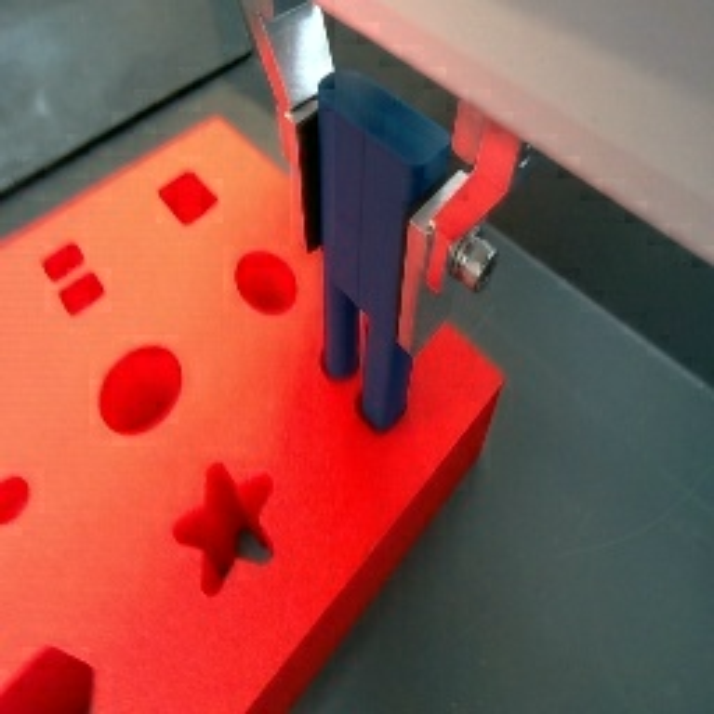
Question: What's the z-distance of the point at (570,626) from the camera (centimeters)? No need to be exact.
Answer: Maybe 19 centimeters.

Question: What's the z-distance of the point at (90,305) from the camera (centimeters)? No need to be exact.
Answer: Maybe 21 centimeters.

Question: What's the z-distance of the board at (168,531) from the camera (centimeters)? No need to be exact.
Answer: Maybe 16 centimeters.

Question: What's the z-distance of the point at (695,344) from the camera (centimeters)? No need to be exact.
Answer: Maybe 24 centimeters.

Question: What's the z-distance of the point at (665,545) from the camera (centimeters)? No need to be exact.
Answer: Maybe 20 centimeters.

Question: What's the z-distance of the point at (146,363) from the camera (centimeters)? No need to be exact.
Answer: Maybe 21 centimeters.

